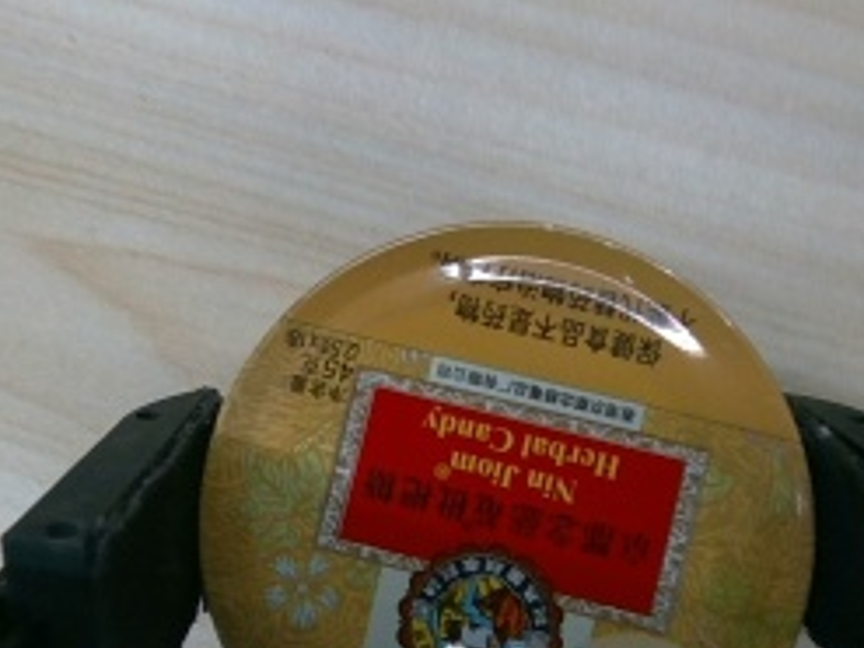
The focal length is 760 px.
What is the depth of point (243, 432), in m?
0.076
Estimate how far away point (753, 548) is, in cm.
7.4
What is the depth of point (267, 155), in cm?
11.5
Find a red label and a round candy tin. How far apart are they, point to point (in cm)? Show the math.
Red label: at (470, 474), depth: about 7.5 cm
Round candy tin: at (505, 516), depth: about 7.5 cm
Gap in the image plane: about 0.5 cm
Depth gap = 7.5 - 7.5 = 0.0 cm
Total distance = sqrt(gap in the image plane^2 + depth gap^2) = sqrt(0.5^2 + 0.0^2) = 0.5 cm
